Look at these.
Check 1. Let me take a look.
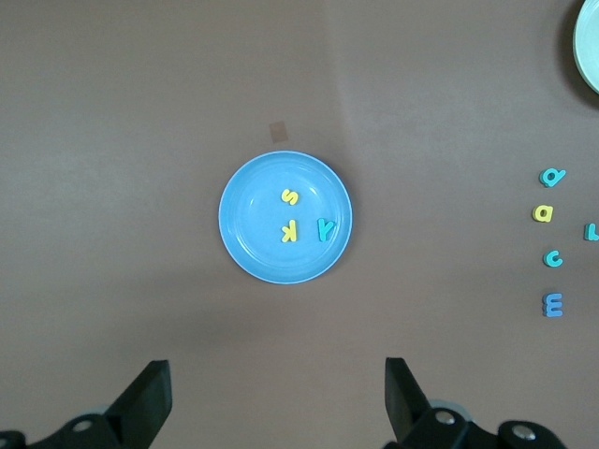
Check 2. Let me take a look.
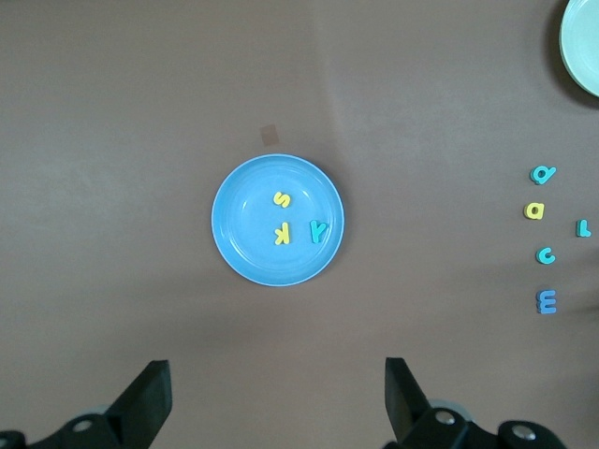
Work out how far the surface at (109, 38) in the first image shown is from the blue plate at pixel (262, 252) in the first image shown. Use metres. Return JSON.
{"answer_m": 0.400}
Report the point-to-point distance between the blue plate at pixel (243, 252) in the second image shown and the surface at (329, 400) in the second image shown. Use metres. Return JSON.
{"answer_m": 0.277}
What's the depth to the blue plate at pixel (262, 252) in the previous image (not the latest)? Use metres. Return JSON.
{"answer_m": 0.562}
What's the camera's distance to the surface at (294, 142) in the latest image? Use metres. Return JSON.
{"answer_m": 0.552}
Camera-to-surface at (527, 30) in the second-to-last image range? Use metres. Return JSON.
{"answer_m": 0.523}
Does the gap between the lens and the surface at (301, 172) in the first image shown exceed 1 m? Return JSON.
{"answer": false}
